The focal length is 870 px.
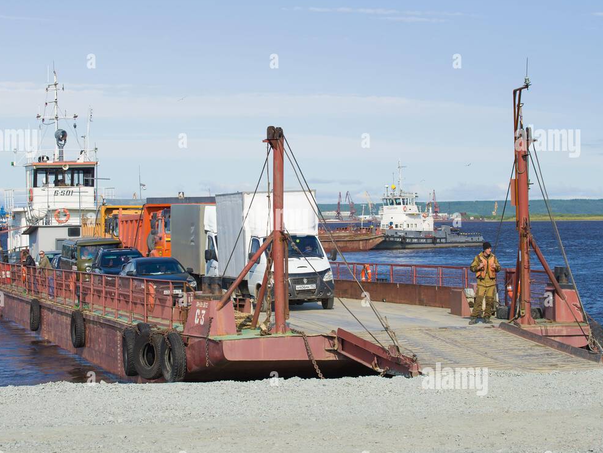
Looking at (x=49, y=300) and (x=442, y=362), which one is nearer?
(x=442, y=362)

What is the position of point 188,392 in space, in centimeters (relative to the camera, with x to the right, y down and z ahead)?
(-181, 266, 1390)

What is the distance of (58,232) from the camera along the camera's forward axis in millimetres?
41762

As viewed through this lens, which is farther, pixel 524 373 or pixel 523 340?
pixel 523 340

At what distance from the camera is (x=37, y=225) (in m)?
41.5

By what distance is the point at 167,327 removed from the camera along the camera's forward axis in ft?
59.8

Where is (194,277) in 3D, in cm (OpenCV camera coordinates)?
(-359, 171, 2920)

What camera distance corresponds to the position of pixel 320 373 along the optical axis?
15.2 metres

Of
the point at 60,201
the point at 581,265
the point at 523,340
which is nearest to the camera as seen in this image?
the point at 523,340

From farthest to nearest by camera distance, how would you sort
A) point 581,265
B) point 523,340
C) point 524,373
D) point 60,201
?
point 581,265 → point 60,201 → point 523,340 → point 524,373

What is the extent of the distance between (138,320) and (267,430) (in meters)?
9.71

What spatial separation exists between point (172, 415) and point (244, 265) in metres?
12.7

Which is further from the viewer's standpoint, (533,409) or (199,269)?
(199,269)

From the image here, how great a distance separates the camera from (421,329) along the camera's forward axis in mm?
18396

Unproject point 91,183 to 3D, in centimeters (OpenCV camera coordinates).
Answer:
(-1063, -217, 4380)

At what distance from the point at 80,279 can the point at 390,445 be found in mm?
17007

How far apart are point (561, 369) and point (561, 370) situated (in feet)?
0.53

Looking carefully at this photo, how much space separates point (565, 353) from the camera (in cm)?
1605

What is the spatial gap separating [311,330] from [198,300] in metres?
2.40

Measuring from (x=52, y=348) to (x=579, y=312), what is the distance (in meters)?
16.6

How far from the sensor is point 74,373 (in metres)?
22.9

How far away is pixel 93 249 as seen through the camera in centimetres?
3065

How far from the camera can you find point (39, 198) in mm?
42675
